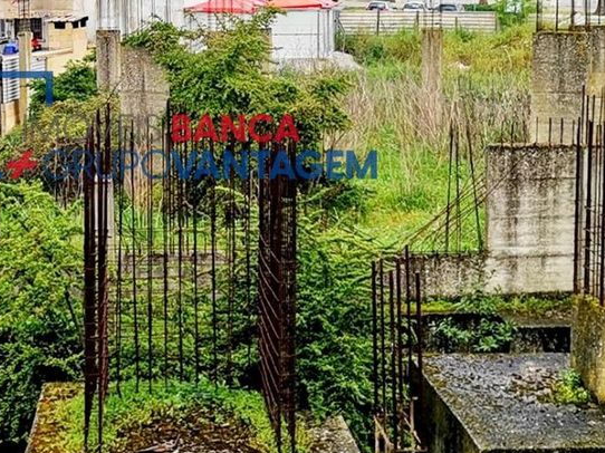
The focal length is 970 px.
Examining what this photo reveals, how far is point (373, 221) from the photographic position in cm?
1201

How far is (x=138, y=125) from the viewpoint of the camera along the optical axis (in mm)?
12798

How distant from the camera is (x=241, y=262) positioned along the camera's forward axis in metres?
7.34

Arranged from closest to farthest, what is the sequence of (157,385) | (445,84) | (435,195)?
1. (157,385)
2. (435,195)
3. (445,84)

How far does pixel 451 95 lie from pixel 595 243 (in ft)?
26.1

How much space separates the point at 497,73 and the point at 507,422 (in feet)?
50.0

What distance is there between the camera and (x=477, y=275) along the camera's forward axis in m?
9.03

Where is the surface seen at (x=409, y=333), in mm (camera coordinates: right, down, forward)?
(648, 654, 6367)

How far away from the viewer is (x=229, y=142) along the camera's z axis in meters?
11.8

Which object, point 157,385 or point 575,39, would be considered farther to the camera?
point 575,39

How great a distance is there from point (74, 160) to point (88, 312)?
17.6ft

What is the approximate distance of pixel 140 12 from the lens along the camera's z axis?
90.0ft

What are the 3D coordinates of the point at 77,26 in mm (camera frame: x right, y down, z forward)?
(-5534, -4940, 23327)

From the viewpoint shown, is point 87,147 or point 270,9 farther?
point 270,9

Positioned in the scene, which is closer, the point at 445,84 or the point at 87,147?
the point at 87,147

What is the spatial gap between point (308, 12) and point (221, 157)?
15982 millimetres

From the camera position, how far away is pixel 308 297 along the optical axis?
703cm

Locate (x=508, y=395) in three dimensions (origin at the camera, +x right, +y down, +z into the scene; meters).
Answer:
(1.26, 1.03, 6.47)

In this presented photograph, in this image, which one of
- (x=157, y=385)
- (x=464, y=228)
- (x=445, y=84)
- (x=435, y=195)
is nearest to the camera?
(x=157, y=385)

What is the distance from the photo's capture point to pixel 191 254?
26.8ft

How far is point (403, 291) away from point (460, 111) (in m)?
7.58

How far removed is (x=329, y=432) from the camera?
5.90 m

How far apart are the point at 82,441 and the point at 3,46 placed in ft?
46.2
